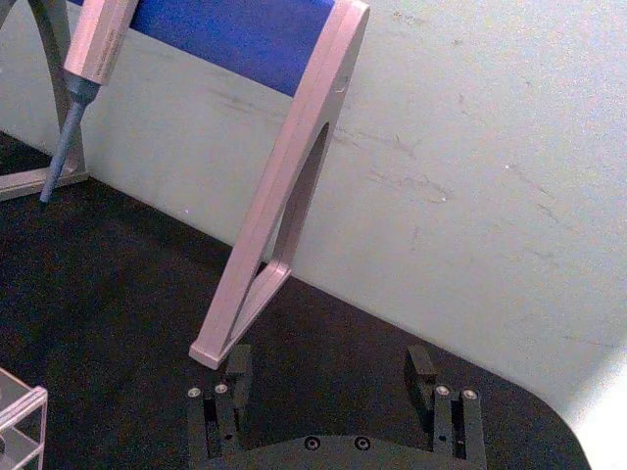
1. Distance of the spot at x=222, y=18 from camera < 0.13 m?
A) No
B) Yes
A) No
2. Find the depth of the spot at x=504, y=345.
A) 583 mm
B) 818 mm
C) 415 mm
C) 415 mm
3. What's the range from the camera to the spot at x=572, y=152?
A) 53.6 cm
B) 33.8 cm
B) 33.8 cm
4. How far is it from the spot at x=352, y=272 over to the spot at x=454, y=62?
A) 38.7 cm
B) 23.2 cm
B) 23.2 cm
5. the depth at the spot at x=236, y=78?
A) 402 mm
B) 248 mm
A) 402 mm
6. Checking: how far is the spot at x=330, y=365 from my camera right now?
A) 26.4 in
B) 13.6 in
B) 13.6 in
